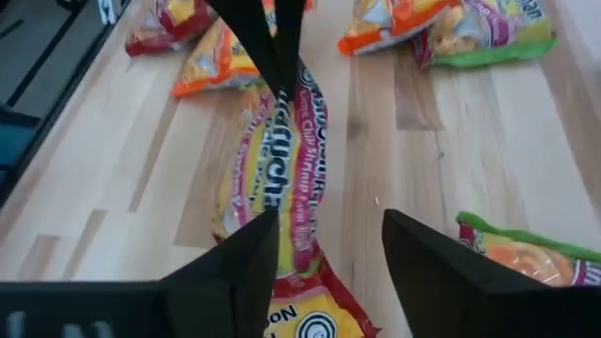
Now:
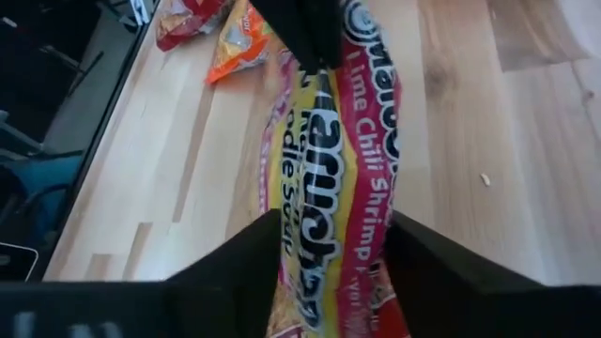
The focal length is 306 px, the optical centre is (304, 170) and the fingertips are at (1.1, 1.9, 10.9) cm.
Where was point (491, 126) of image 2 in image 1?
[385, 165]
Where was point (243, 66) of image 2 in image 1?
[209, 87]
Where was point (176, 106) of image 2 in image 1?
[138, 109]
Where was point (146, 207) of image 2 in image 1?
[102, 196]
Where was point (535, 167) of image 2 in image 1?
[406, 196]
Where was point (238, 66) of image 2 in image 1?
[204, 86]
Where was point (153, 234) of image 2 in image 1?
[107, 221]
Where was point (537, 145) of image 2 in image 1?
[409, 182]
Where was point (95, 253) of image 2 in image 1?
[40, 233]
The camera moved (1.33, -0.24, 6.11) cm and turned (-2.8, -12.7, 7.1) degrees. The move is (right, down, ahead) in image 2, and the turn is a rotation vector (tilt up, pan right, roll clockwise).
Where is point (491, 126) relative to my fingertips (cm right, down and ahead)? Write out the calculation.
Same point in image 1: (385, 165)
Lens distortion: small, but the shift is too small to rely on once the turn is undone
Depth: about 16.9 cm
Right of the camera = (x - centre x) * depth / focal length = (491 - 304) * 16.9 / 306 = 10.3 cm
Down from the camera = (y - centre y) * depth / focal length = (126 - 170) * 16.9 / 306 = -2.4 cm
From the fingertips = (right, down, depth) - fingertips = (10.3, -2.4, 16.9) - (1.1, 1.9, 10.9) = (9.2, -4.3, 6.0) cm
Would the fingertips close on that exact spot? no
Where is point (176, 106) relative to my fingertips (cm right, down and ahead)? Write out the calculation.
Same point in image 1: (138, 109)
Lens distortion: small
Corrected for the turn = (138, 109) rotated by (2.8, 12.7, -7.1) degrees = (210, 115)
Parallax in x = 210 - 176 = 34 px
Pixels from centre = 210 - 304 = -94 px
Depth = (focal length * move right - pixels from centre * move ahead) / parallax = (306 * 1.33 - (-94) * 6.11) / 34 = (406.98 - (-574.34)) / 34 = 981.32 / 34 = 28.9 cm
Right of the camera: about -12.3 cm
Down from the camera: about -6.1 cm
From the fingertips = (right, down, depth) - fingertips = (-12.3, -6.1, 28.9) - (1.1, 1.9, 10.9) = (-13.4, -8.0, 18.0) cm
Would the fingertips close on that exact spot? no
